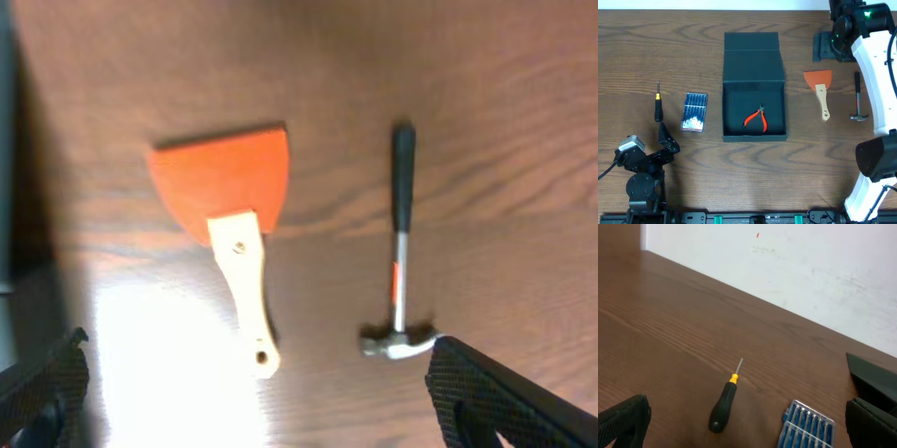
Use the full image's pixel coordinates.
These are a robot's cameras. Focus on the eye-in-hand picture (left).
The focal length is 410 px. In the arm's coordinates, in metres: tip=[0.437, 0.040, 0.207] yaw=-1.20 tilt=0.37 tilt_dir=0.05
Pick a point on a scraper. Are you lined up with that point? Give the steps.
Scraper: pixel (232, 213)
Going straight down, the gripper lands at: (221, 246)
Gap right in the image ≈ 0.008 m
Gap up in the image ≈ 0.025 m
Image right, in the arm's axes = (cos(yaw), sin(yaw)) = (cos(-1.20), sin(-1.20)) = (0.362, -0.932)
Image up, in the arm's axes = (-sin(yaw), cos(yaw)) = (0.932, 0.362)
Move = gap right × image right + gap up × image up = 0.008 × (0.362, -0.932) + 0.025 × (0.932, 0.362) = (0.026, 0.002) m
New position = tip + move = (0.437, 0.040) + (0.026, 0.002) = (0.463, 0.042) m
Distance to move = √(0.026² + 0.002²) = 0.026 m
Lined up (within 0.02 m)? 0.026 ≥ 0.02, so no
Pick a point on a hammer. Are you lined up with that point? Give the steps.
Hammer: pixel (400, 249)
Going straight down, the gripper lands at: (221, 246)
Gap right in the image ≈ 0.138 m
Gap up in the image ≈ -0.003 m
Image right, in the arm's axes = (cos(yaw), sin(yaw)) = (cos(-1.20), sin(-1.20)) = (0.362, -0.932)
Image up, in the arm's axes = (-sin(yaw), cos(yaw)) = (0.932, 0.362)
Move = gap right × image right + gap up × image up = 0.138 × (0.362, -0.932) + (-0.003) × (0.932, 0.362) = (0.047, -0.130) m
New position = tip + move = (0.437, 0.040) + (0.047, -0.130) = (0.484, -0.090) m
Distance to move = √(0.047² + (-0.130)²) = 0.138 m
Lined up (within 0.02 m)? 0.138 ≥ 0.02, so no
